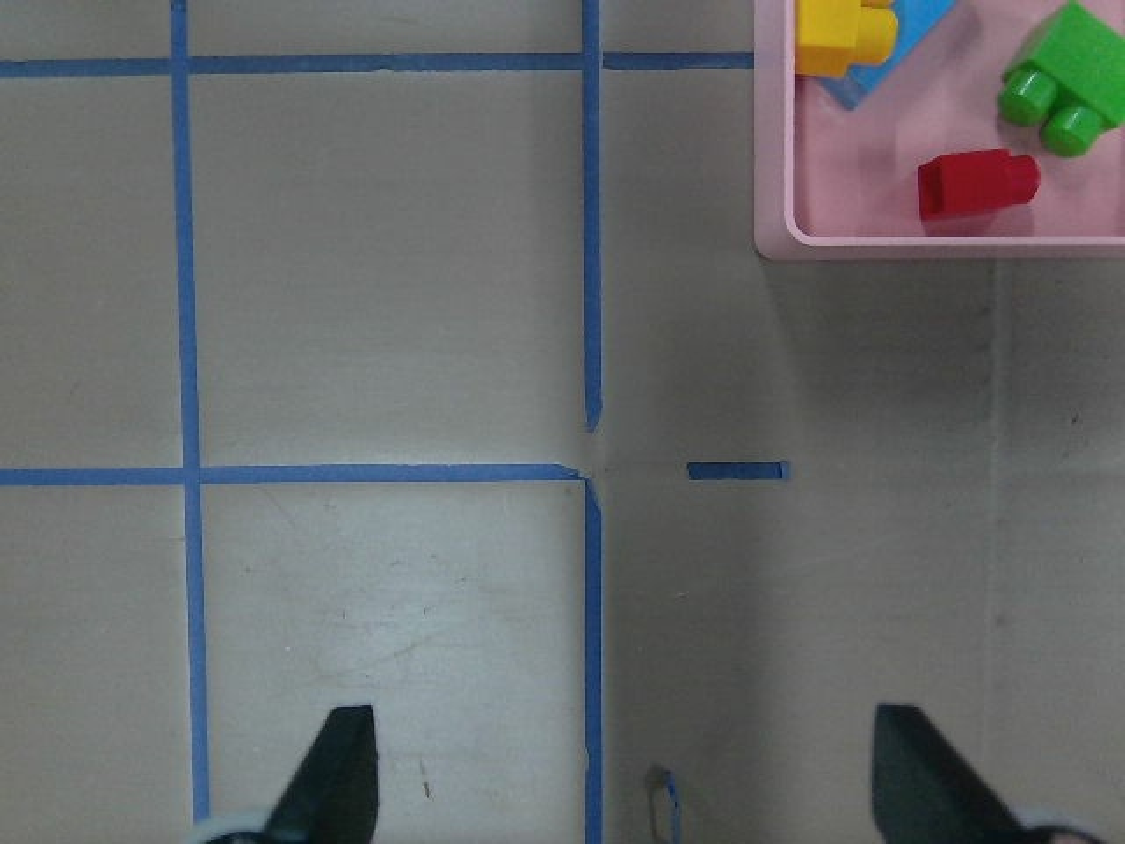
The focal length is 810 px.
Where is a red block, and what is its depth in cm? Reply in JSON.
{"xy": [990, 180], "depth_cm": 44.3}
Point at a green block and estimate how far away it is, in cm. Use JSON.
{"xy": [1064, 83], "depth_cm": 43.7}
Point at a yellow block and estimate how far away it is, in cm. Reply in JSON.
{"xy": [841, 34], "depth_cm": 40.8}
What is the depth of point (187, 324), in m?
0.486
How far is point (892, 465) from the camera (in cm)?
48.6
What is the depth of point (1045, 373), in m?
0.483
